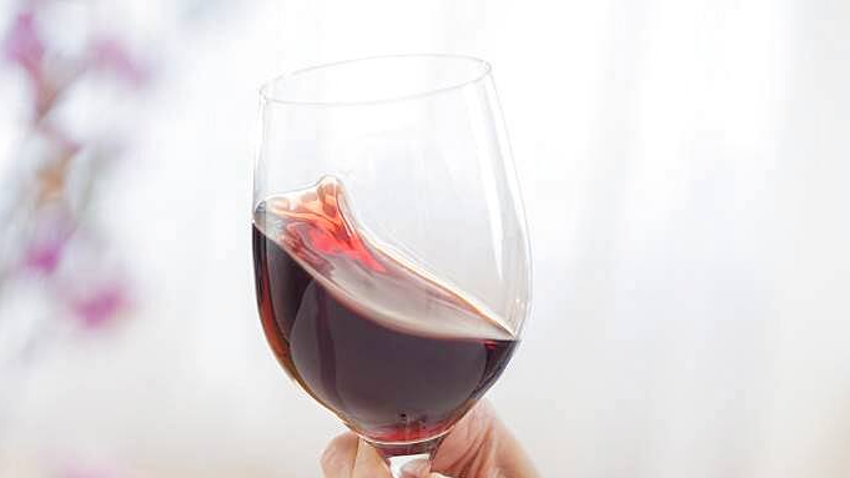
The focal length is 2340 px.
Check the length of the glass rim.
7.0 centimeters

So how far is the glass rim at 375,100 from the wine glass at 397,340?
7.4 centimeters

